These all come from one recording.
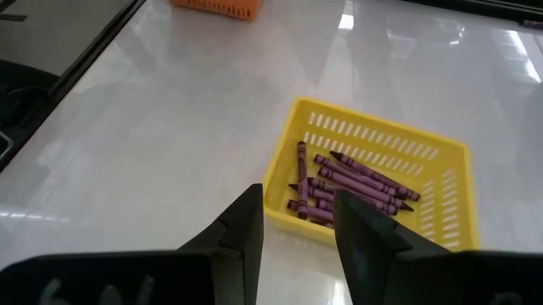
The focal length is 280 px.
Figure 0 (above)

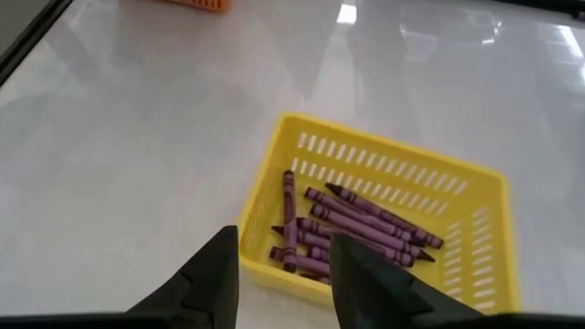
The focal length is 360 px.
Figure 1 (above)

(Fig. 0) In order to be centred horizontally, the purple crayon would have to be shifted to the left.
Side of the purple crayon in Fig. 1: right.
